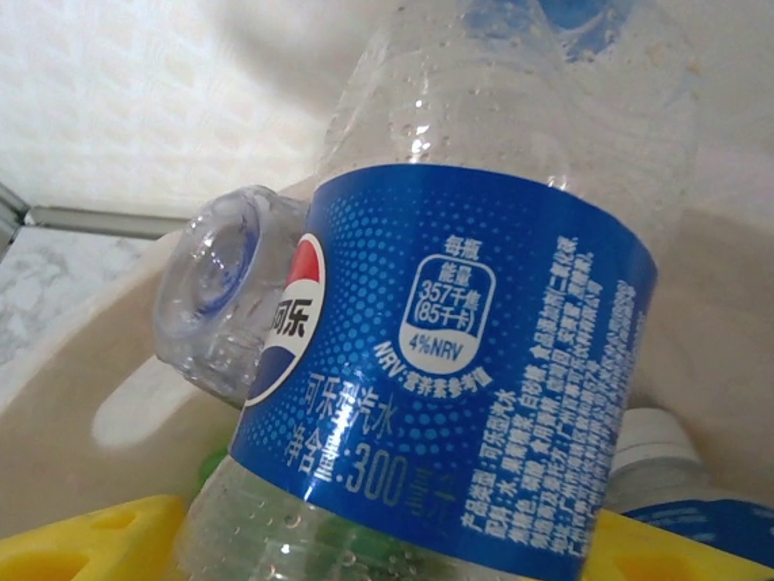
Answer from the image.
Take the blue wrap-round label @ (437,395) as the reference point: in the frame, is the blue-capped bottle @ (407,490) up or down from it? down
Is the blue wrap-round label broader than 80 millimeters? (Y/N) N
